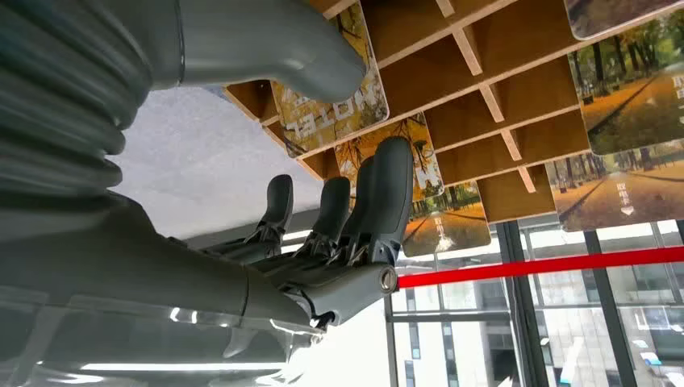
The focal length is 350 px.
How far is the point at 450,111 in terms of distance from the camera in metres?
0.169

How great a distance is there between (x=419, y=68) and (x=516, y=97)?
44mm

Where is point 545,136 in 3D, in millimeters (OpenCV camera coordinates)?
(96, -29, 162)

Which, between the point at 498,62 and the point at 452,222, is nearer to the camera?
the point at 498,62

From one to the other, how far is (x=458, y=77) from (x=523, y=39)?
0.086 feet

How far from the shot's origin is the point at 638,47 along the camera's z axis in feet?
0.412

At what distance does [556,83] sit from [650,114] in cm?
3.4

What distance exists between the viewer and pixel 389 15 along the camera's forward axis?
13.7cm

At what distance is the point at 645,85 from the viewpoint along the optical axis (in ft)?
0.413

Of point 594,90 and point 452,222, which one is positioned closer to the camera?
point 594,90

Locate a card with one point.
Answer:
(420, 202)

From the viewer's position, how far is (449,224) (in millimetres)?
206

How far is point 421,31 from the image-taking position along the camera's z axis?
0.126 m

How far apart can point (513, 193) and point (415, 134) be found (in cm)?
6.8

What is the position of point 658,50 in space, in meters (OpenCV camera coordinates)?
(0.114, -0.053, 0.123)

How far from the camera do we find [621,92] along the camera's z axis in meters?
0.129

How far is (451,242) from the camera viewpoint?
208 millimetres
